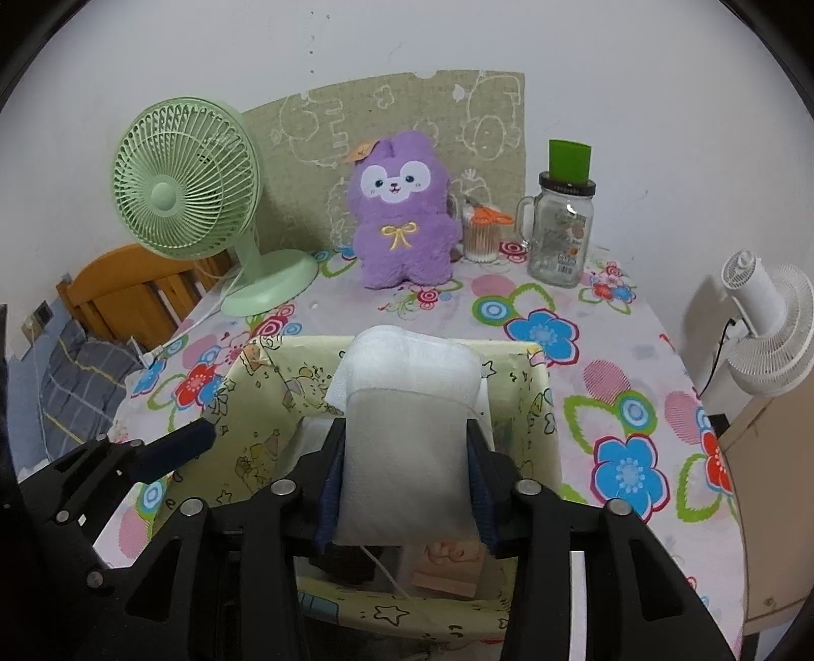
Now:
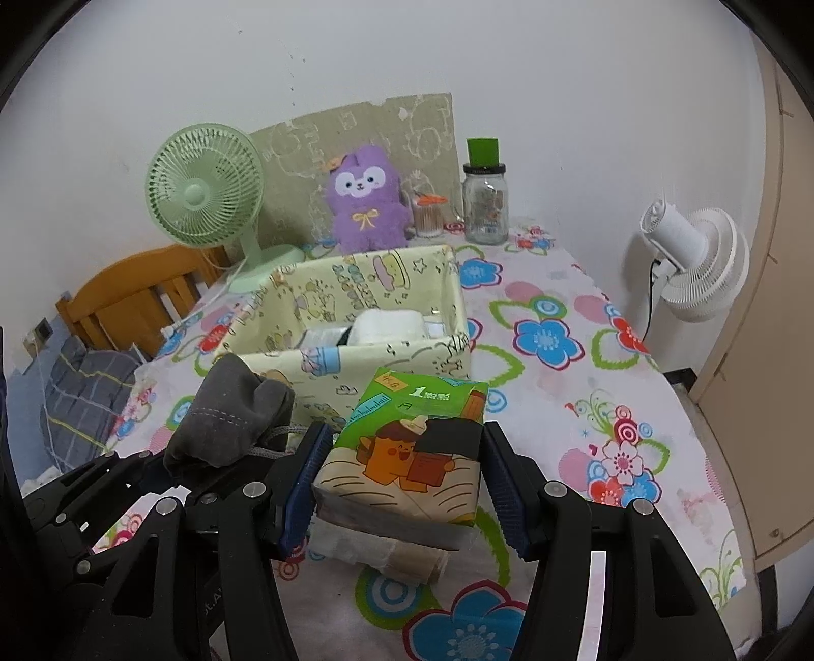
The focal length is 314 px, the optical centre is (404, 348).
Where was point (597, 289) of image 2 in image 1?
[687, 380]
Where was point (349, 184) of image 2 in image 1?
[379, 183]
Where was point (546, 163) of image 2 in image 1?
[630, 183]
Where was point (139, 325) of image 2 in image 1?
[136, 320]
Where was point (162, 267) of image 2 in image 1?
[156, 263]
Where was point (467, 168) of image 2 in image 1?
[544, 180]
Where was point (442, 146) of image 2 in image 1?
[507, 141]
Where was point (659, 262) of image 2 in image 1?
[734, 322]
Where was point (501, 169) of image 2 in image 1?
[591, 190]
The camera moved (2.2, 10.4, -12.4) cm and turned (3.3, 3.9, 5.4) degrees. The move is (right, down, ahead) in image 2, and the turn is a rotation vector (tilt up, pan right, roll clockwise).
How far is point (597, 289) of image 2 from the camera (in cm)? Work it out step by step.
Match in image 1: (687, 380)
Lens distortion: too large to triangulate
Depth by eye ≈ 37.9 cm
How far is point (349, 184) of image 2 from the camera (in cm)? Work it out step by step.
Match in image 1: (379, 183)
Lens distortion: too large to triangulate
Depth by eye ≈ 49.1 cm
